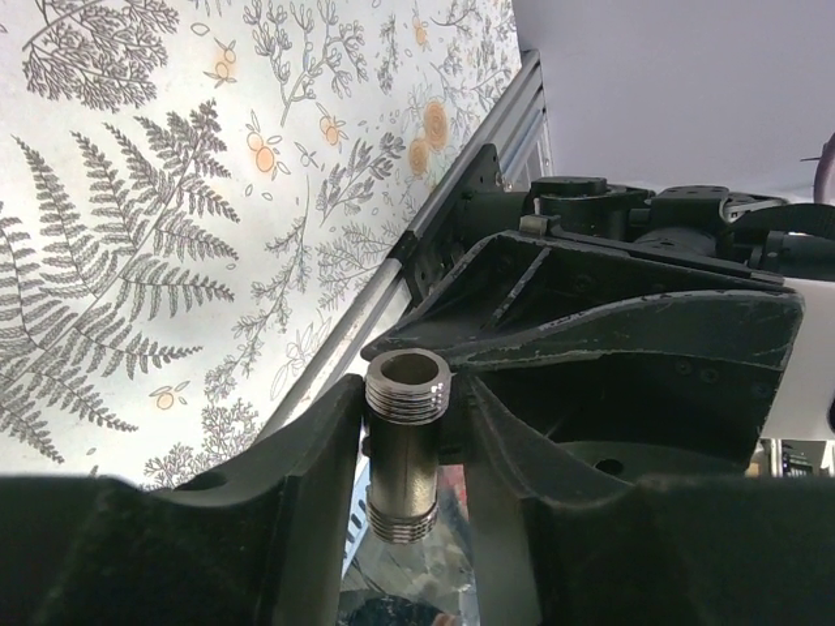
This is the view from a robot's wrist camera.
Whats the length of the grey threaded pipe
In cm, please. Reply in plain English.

About 5.2 cm.

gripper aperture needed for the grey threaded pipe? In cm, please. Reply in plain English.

roughly 1.7 cm

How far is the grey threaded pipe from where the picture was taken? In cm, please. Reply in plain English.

Somewhere near 13.4 cm.

